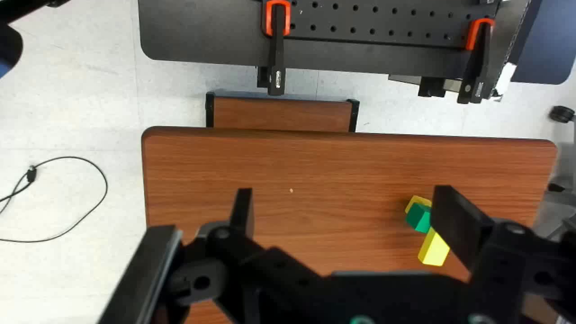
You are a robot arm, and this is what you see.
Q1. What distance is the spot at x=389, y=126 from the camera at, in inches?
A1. 53.0 inches

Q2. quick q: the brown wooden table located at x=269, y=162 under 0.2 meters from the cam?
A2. No

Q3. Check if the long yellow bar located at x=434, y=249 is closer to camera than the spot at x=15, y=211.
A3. Yes

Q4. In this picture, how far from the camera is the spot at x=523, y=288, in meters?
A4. 0.083 meters

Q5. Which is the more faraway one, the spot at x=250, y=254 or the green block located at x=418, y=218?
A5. The green block located at x=418, y=218

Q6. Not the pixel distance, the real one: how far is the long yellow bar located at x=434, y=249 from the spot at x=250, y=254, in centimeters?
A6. 40.0 centimeters

